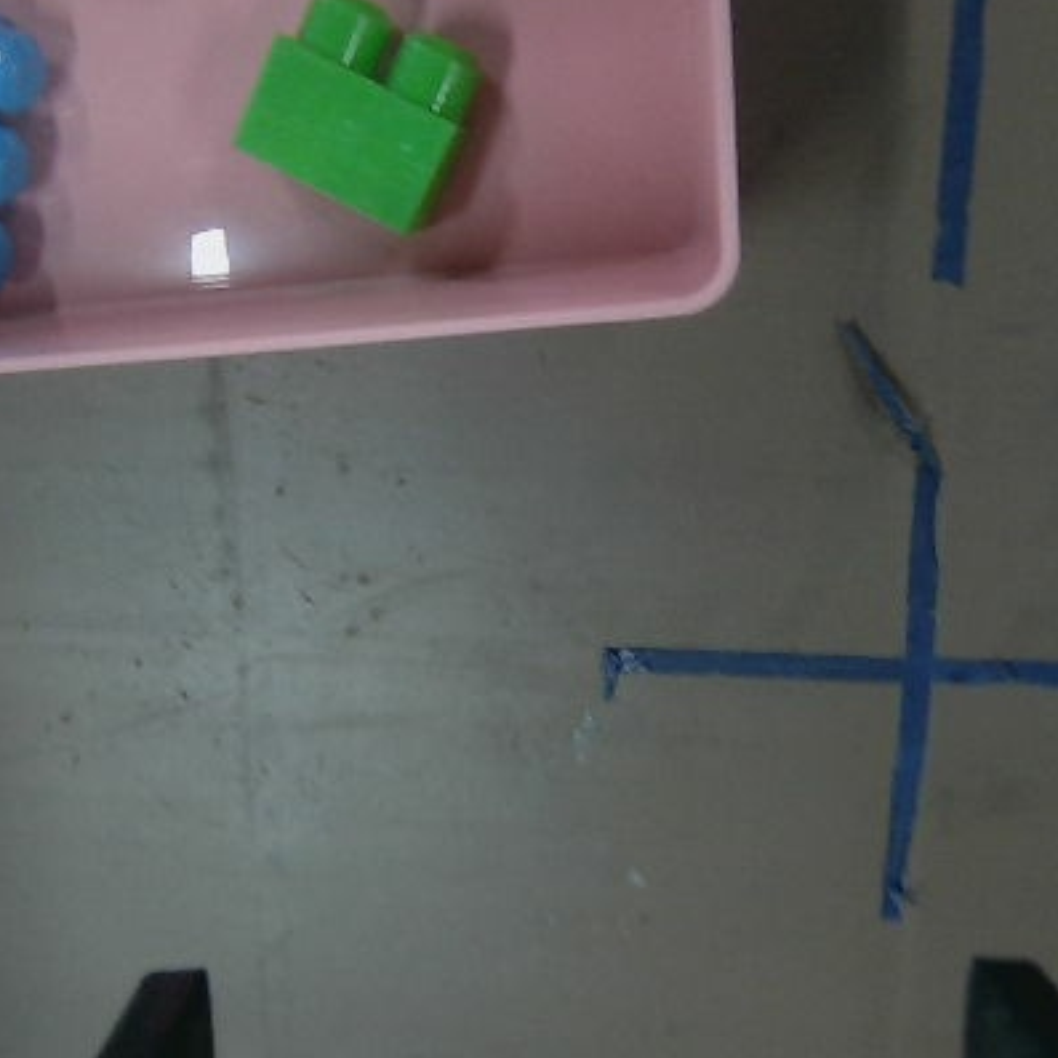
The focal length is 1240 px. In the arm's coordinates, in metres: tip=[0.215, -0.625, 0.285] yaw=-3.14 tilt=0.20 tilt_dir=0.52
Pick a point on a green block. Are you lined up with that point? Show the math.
Green block: pixel (369, 134)
Going straight down, the gripper lands at: (665, 540)
Error right in the image ~ -0.091 m
Error up in the image ~ 0.136 m
Image right, in the arm's axes = (cos(yaw), sin(yaw)) = (cos(-3.14), sin(-3.14)) = (-1.000, -0.002)
Image up, in the arm's axes = (-sin(yaw), cos(yaw)) = (0.002, -1.000)
Move = error right * image right + error up * image up = -0.091 * (-1.000, -0.002) + 0.136 * (0.002, -1.000) = (0.091, -0.136) m
Target = tip + move = (0.215, -0.625) + (0.091, -0.136) = (0.306, -0.761) m
Length of the move = sqrt(0.091**2 + (-0.136)**2) = 0.164 m
Lined up (within 0.02 m)? 0.164 >= 0.02, so no
